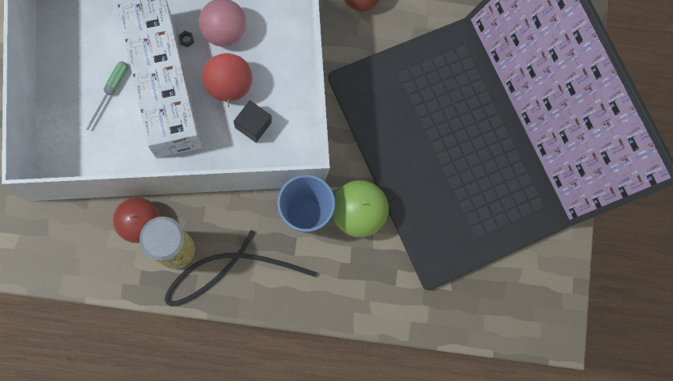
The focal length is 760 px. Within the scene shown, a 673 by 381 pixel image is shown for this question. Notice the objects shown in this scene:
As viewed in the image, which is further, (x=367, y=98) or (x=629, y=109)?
(x=367, y=98)

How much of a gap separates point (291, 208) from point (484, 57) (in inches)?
14.25

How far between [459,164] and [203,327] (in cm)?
80.2

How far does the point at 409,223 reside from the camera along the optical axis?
1065mm

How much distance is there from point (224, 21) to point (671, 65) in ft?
4.164

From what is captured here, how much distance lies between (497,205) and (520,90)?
167 mm

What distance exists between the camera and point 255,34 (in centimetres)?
110.7

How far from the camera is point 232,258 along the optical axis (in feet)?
3.422

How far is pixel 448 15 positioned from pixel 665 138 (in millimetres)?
927

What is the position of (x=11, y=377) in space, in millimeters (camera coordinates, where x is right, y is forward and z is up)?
(-683, 1598, -393)

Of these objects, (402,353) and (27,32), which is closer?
(27,32)

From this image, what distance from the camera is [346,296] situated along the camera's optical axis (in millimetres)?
1051

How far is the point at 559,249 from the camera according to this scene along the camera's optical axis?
1088mm

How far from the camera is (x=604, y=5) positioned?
1.165 m

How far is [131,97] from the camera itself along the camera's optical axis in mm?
1075

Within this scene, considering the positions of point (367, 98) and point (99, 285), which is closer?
point (99, 285)

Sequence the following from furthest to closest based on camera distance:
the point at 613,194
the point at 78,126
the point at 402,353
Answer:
the point at 402,353
the point at 78,126
the point at 613,194

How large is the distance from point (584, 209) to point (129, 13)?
673mm

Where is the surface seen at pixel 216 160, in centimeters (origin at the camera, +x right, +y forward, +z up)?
(-16.9, 106.8, 4.2)

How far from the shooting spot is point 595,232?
1.760 m

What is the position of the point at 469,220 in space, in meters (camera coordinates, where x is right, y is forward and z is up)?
(0.187, 1.072, -0.042)

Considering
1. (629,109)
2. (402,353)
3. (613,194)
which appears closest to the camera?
(629,109)

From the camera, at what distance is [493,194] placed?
1.082m
